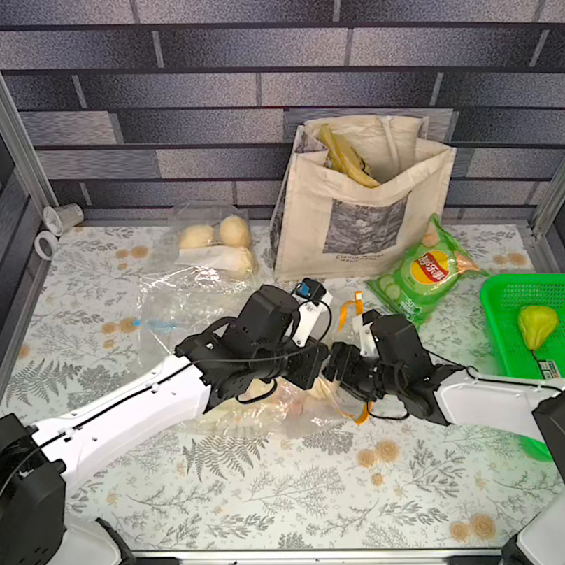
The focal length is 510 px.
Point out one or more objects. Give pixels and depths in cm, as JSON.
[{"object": "green fruit", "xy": [535, 322], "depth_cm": 98.8}, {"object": "clear bag of buns", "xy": [216, 239], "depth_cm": 113.9}, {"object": "white cup", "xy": [57, 218], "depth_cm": 116.9}, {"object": "beige canvas tote bag", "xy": [355, 194], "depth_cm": 90.2}, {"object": "yellow snack packet in tote", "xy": [342, 156], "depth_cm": 97.4}]
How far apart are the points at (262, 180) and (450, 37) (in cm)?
48.5
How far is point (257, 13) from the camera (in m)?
0.899
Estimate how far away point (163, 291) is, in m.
1.068
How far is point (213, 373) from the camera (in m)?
0.570
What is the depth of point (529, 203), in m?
1.244
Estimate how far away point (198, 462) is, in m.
0.874
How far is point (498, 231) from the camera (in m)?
1.217
